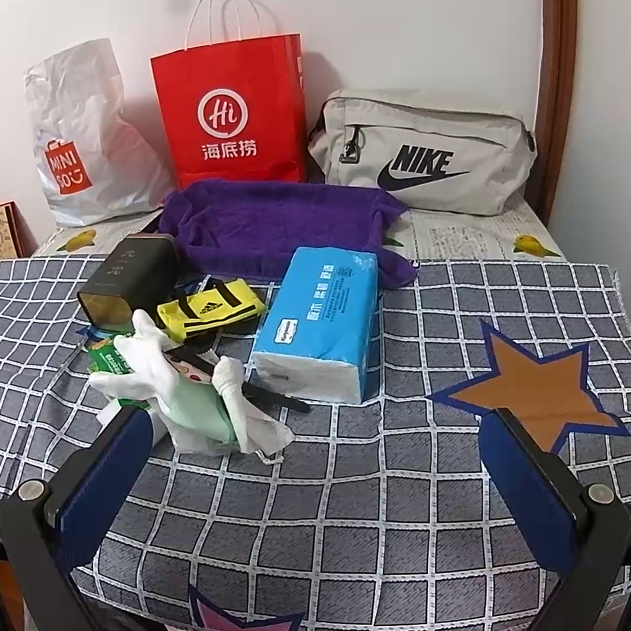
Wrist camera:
Input: If you reflected this image in a mirror held along its side edge, would the reflection show the blue tissue pack to the right or left of the orange star?
A. left B. right
Output: B
Input: In a photo editor, should I drag the blue tissue pack right or left to bring it horizontally closer to the orange star?
A. left B. right
Output: B
